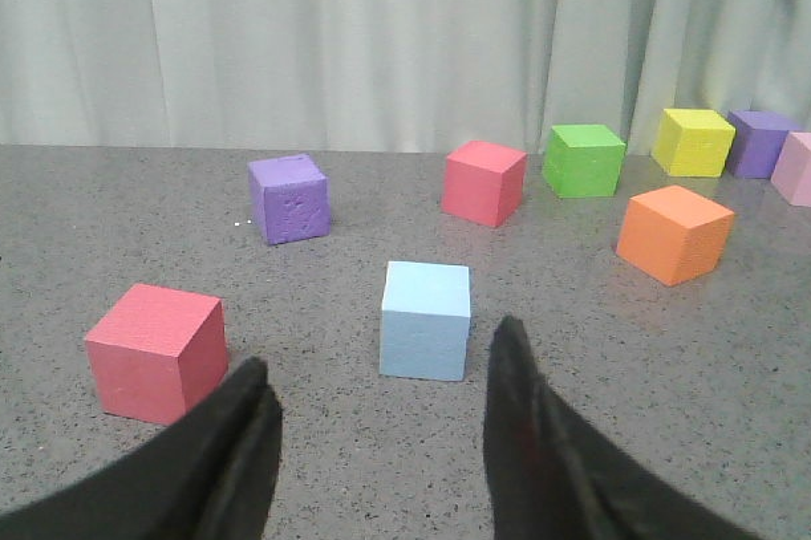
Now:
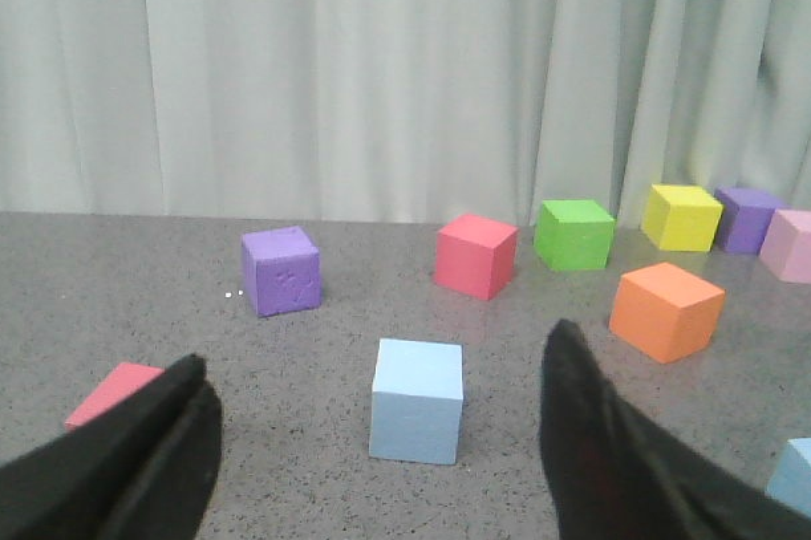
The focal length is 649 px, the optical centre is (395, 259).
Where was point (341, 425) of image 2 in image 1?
[352, 345]
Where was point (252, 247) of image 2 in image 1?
[260, 175]
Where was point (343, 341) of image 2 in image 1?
[351, 267]
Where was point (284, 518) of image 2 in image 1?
[299, 430]
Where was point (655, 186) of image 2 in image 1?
[666, 110]
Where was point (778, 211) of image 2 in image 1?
[792, 134]
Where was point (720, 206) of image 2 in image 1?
[732, 129]
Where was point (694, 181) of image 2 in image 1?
[708, 104]
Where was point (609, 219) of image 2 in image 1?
[620, 144]
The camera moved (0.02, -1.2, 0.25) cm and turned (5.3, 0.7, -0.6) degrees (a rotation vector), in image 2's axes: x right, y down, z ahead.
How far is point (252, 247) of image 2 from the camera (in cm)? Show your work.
Same point in image 1: (260, 175)
Lens distortion: small
Without the rotation = (260, 175) rotated by (-5.3, -0.7, 0.6) degrees = (253, 234)
Parallax in y = 234 - 247 = -13 px
Pixels from centre = 234 - 259 = -25 px
Depth = (focal length * move down - pixels from centre * move ahead) / parallax = (649 * (-1.2) - (-25) * 0.25) / (-13) = (-778.8 - (-6.25)) / (-13) = -772.55 / (-13) = 59.4 cm
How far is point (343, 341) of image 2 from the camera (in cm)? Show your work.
Same point in image 1: (351, 267)
Lens distortion: small
Without the rotation = (351, 267) rotated by (-5.3, -0.7, 0.6) degrees = (342, 327)
Parallax in y = 327 - 341 = -14 px
Pixels from centre = 327 - 259 = 68 px
Depth = (focal length * move down - pixels from centre * move ahead) / parallax = (649 * (-1.2) - 68 * 0.25) / (-14) = (-778.8 - 17) / (-14) = -795.8 / (-14) = 56.8 cm
